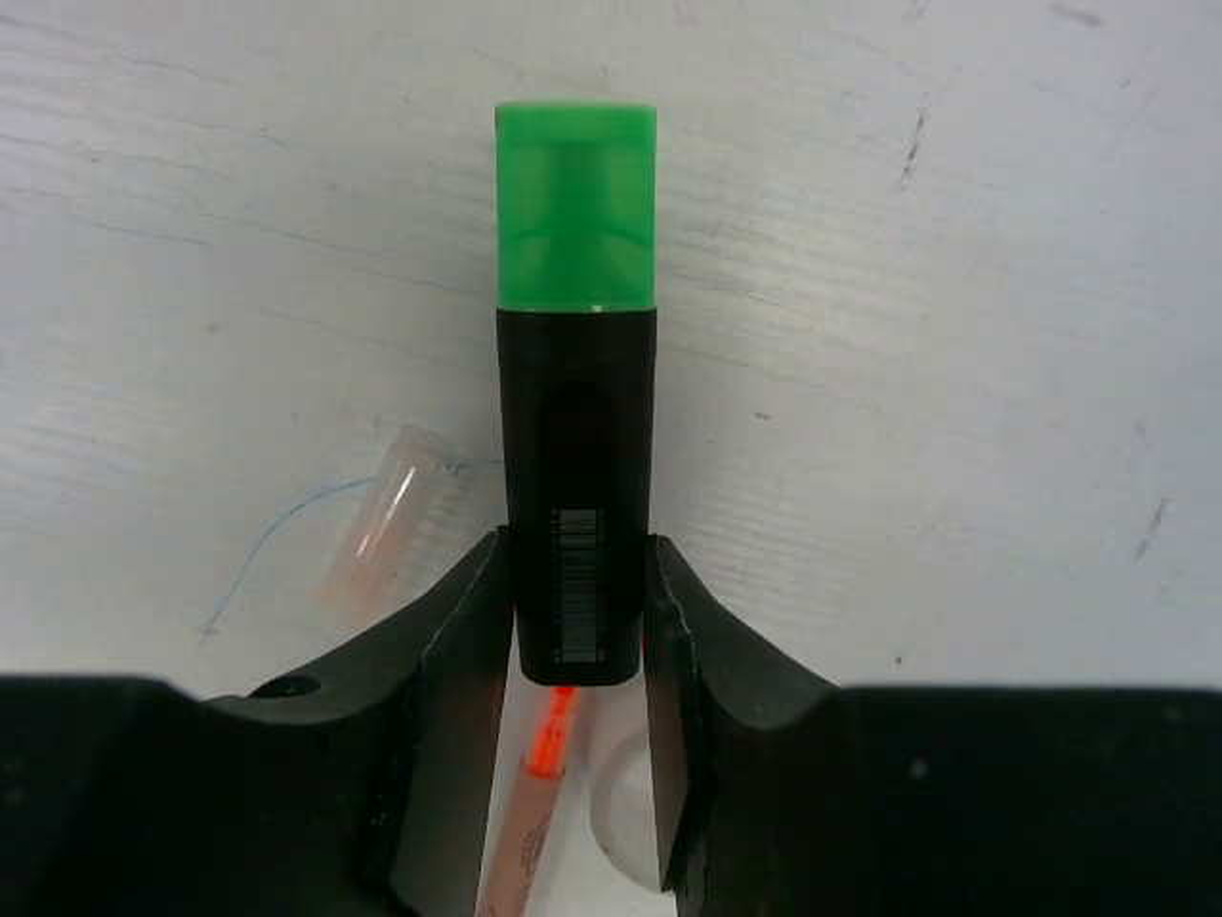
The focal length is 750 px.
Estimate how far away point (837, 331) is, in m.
0.16
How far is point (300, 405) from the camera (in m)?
0.16
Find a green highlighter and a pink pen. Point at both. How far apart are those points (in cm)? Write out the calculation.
Green highlighter: at (575, 411), depth ≈ 11.9 cm
Pink pen: at (520, 833), depth ≈ 17.6 cm
Gap in the image plane ≈ 9.7 cm
Depth gap = 17.6 - 11.9 = 5.7 cm
Straight-line distance = √(gap in the image plane² + depth gap²) = √(9.7² + 5.7²) = 11.3 cm
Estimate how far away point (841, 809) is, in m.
0.03
